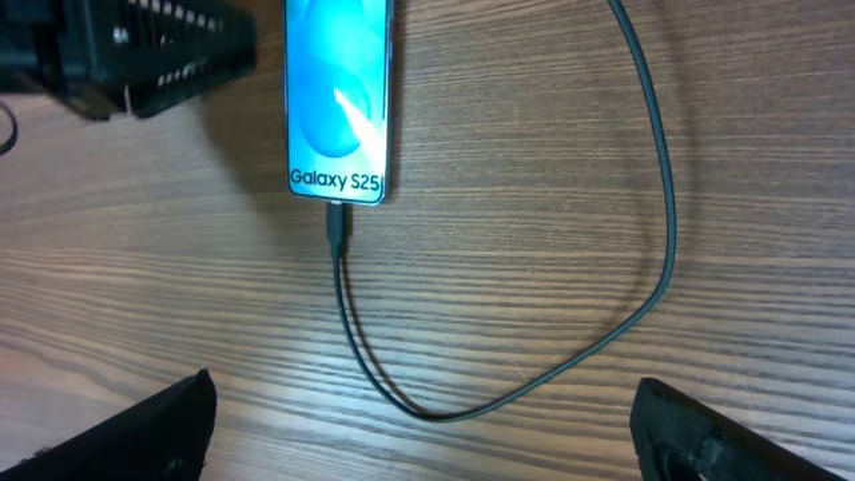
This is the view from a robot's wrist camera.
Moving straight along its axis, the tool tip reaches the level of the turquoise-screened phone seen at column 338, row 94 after 186mm.
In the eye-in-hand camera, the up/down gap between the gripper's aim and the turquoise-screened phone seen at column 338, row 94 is 44mm up.
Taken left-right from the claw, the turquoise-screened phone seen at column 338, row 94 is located 49mm to the left.
